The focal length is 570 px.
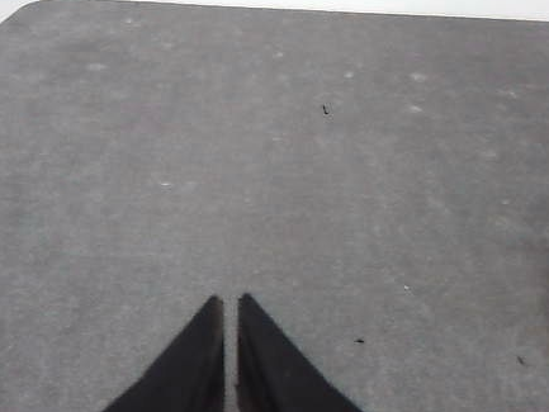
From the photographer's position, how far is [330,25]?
26.49 inches

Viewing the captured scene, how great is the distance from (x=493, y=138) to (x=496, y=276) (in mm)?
172

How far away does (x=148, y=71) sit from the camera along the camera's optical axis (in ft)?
1.743

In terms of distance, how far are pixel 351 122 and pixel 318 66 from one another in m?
0.120

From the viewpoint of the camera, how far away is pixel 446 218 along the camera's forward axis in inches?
14.65

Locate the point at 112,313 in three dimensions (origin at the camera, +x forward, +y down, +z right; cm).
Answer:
(28.4, 5.3, -8.0)

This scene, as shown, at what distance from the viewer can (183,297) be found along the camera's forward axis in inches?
11.68

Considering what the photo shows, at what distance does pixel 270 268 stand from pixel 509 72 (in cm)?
38.8

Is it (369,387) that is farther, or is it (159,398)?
(369,387)

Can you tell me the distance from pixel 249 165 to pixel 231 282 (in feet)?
0.397

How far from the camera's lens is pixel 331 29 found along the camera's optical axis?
2.180ft

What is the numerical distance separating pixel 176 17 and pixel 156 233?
1.356 ft

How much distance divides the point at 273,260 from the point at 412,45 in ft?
1.317

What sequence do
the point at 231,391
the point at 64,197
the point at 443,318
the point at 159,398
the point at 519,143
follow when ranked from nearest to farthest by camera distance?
the point at 159,398
the point at 231,391
the point at 443,318
the point at 64,197
the point at 519,143

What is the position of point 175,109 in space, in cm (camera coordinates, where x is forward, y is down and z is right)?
(47.2, -8.0, -8.2)

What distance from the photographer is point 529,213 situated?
383 millimetres

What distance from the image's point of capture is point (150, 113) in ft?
1.516

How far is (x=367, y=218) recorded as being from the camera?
36.4 cm

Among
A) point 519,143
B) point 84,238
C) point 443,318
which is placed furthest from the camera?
point 519,143

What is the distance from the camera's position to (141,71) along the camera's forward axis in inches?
20.87

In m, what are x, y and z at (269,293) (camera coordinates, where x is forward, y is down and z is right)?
(0.304, 0.046, -0.003)

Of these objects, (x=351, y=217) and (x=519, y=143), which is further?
(x=519, y=143)

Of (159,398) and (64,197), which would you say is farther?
(64,197)
